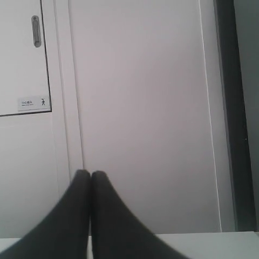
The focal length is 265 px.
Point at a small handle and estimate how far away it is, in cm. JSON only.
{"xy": [36, 32], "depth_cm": 102.1}
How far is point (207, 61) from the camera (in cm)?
89.9
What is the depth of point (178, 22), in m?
0.917
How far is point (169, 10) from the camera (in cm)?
92.3
